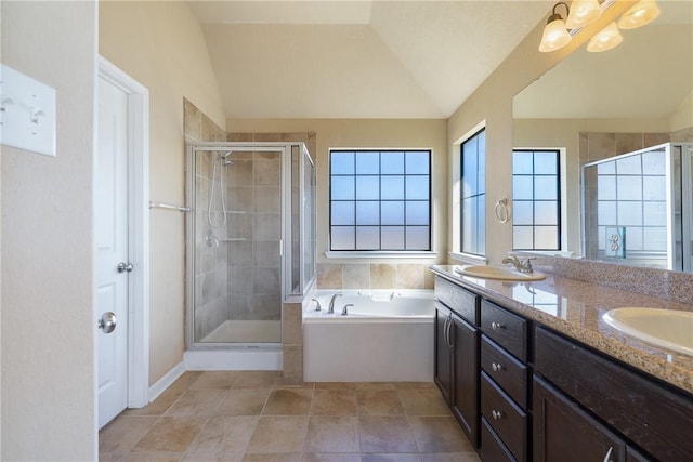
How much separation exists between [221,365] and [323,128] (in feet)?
8.24

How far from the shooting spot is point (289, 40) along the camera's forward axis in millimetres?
2701

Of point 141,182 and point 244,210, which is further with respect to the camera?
point 244,210

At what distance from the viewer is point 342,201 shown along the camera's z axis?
134 inches

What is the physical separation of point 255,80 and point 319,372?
109 inches

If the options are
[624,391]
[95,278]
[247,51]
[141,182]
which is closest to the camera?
[95,278]

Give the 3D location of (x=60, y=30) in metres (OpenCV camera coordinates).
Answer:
(-0.42, -0.29, 0.43)

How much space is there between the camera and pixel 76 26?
46cm

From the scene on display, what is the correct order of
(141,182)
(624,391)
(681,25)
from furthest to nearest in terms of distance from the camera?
(141,182) → (681,25) → (624,391)

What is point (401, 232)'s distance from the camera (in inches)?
134

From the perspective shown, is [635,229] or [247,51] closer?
[635,229]

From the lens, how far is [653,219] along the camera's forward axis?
1162mm

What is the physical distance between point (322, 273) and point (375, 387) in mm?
1386

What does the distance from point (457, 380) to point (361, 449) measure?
2.09 ft

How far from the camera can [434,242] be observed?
3.26 metres

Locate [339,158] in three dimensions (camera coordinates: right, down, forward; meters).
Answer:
(-0.08, -0.83, 3.36)

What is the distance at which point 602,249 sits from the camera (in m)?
1.39

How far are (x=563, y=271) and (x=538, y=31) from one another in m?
1.43

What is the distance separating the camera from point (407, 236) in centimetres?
340

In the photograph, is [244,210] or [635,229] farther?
[244,210]

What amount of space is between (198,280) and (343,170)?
6.13 ft

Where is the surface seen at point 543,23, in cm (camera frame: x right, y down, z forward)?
(116, -123, 175)

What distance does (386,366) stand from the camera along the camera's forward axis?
220cm
